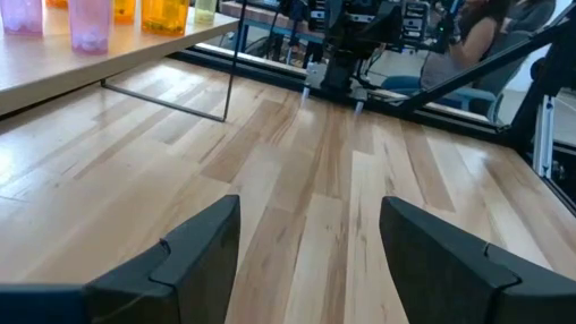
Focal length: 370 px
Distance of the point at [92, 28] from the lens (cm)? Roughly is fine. 23 cm
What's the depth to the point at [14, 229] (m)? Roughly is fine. 0.29 m
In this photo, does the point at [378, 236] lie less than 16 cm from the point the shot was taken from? no
